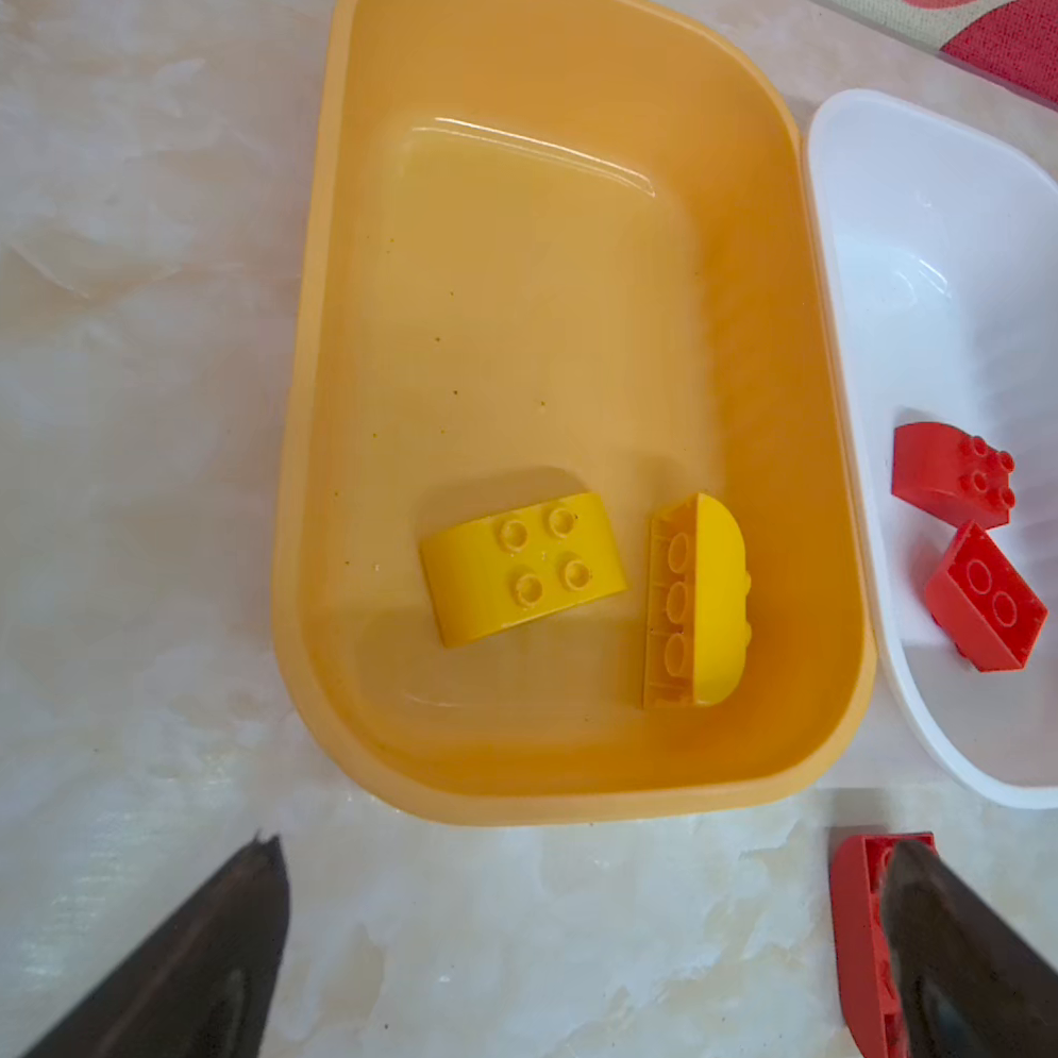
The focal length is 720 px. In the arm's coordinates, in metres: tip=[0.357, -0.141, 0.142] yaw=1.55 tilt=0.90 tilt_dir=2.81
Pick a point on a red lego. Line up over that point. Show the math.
Red lego: at (861, 945)
Going straight down, the gripper lands at: (468, 838)
Error right in the image ≈ 0.144 m
Error up in the image ≈ -0.038 m
Image right, in the arm's axes = (cos(yaw), sin(yaw)) = (cos(1.55), sin(1.55)) = (0.021, 1.000)
Image up, in the arm's axes = (-sin(yaw), cos(yaw)) = (-1.000, 0.021)
Move = error right * image right + error up * image up = 0.144 * (0.021, 1.000) + (-0.038) * (-1.000, 0.021) = (0.041, 0.143) m
New position = tip + move = (0.357, -0.141) + (0.041, 0.143) = (0.398, 0.002) m
Length of the move = sqrt(0.041^2 + 0.143^2) = 0.149 m
Lined up before moving (within 0.02 m)? 0.149 >= 0.02, so no
